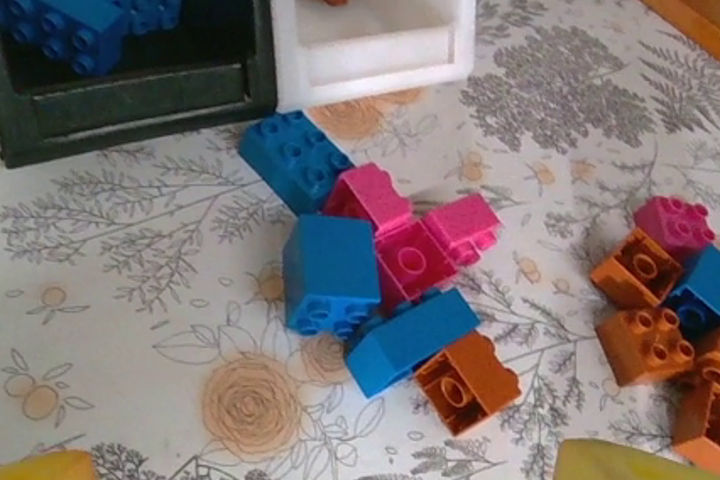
Operator: By how much should the gripper move forward to bring its tips level with the orange brick seen at [467, 384], in millimetres? Roughly is fine. Reply in plain English.
Robot: 136 millimeters from the fingertips.
Operator: Give the distance from the end effector fingertips to the small blue rectangular plastic brick seen at [291, 152]. (Unit: millimetres) Roughly is fine. Reply in plain English.
Robot: About 224 millimeters.
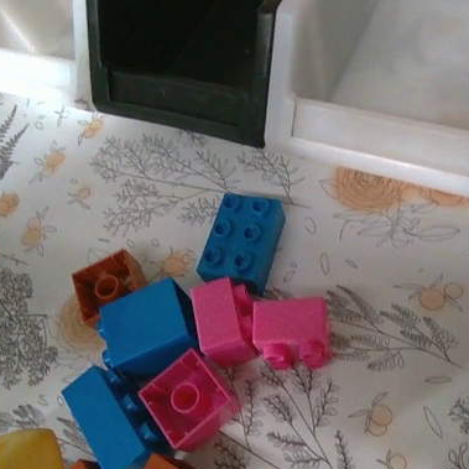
Operator: By how much should the gripper move forward to bring its tips level with the blue lego seen at [243, 241], in millimetres? Roughly is fine. Reply in plain English.
Robot: 158 millimeters from the fingertips.
Operator: Give the distance from the end effector fingertips to the white container seen at [410, 74]. (Unit: millimetres) Roughly is fine. Reply in plain English.
Robot: About 266 millimeters.
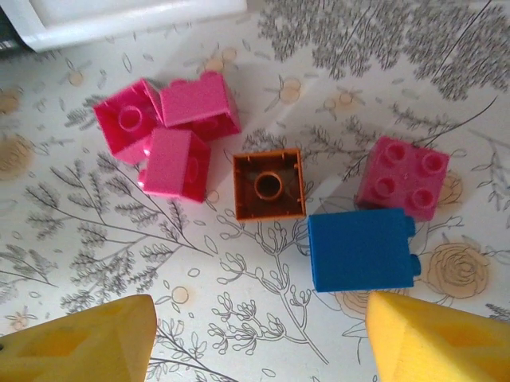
Operator: By how much should the gripper move forward to bring its tips level with the magenta brick seen at [178, 154], in millimetres? Roughly is fine. Reply in plain English.
Robot: 67 millimeters from the fingertips.
Operator: Give the distance from the end effector fingertips to the pink lego seen at [404, 174]. (Unit: millimetres) Roughly is fine. Reply in plain English.
Robot: About 89 millimeters.
